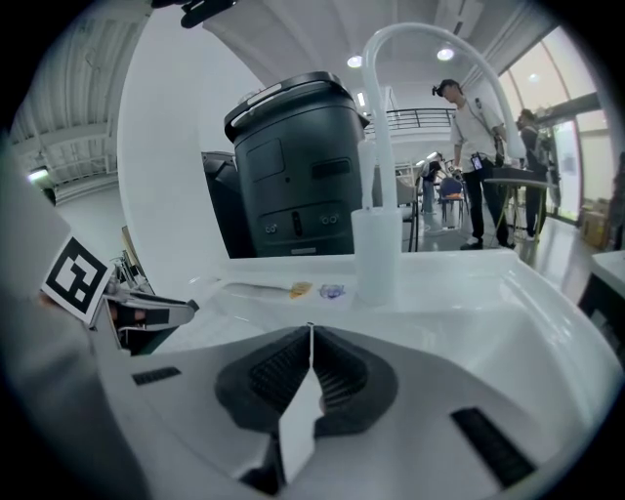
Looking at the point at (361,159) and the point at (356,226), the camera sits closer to the point at (361,159).
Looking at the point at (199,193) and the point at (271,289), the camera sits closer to the point at (271,289).
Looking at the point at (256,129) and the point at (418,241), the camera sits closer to the point at (256,129).
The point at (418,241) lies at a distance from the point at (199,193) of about 206 centimetres.
